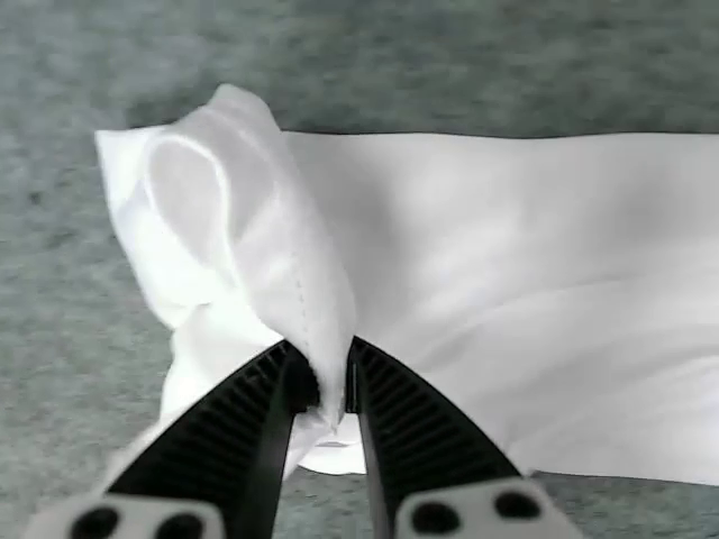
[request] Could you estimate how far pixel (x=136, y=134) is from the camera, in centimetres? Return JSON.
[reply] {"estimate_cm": 14.5}
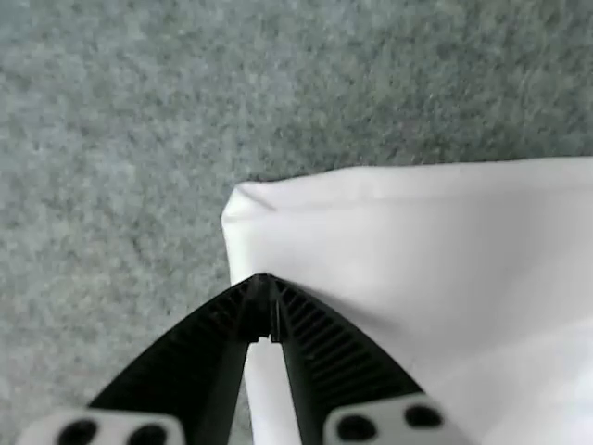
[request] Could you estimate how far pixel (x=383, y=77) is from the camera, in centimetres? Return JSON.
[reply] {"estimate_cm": 10.9}
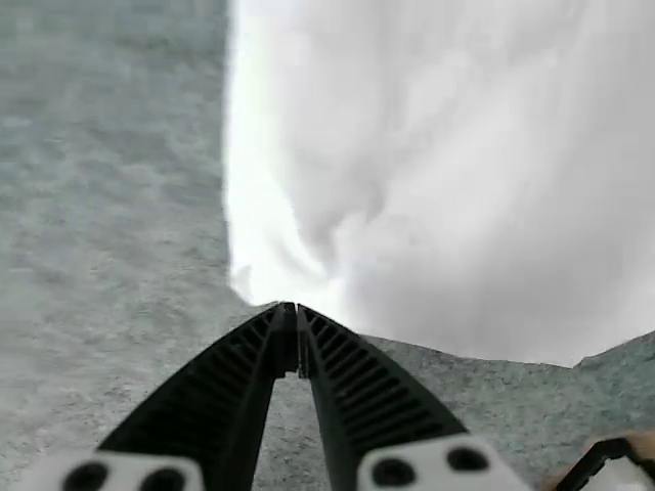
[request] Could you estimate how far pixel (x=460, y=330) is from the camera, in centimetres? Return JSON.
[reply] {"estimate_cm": 19.5}
